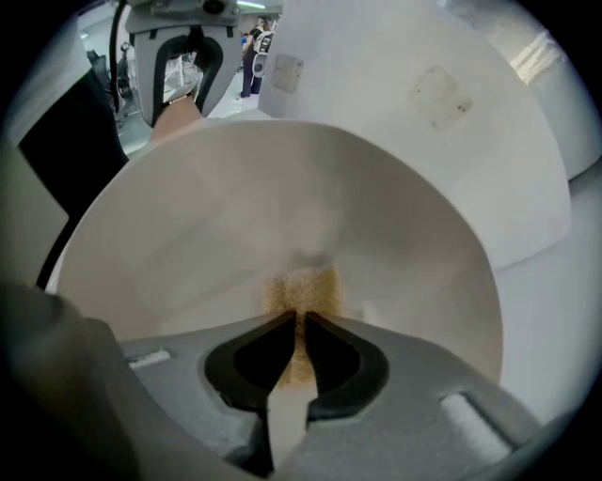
In the real scene, pixel [269, 286] and pixel [316, 121] are separated by 24.2 centimeters, point to point.
The camera is separated from pixel [309, 317] by 9.8 centimeters.
Pixel [333, 306] sits 11.4 centimeters from the camera.
Judging by eye, pixel [316, 121] is 18.5 centimeters from the camera.
The camera's distance to pixel [269, 286] comes out to 12.2 centimeters.
Depth comparison of pixel [245, 337] and pixel [268, 302]: the farther is pixel [268, 302].
Looking through the camera, pixel [348, 341] is about 6.0 centimeters away.
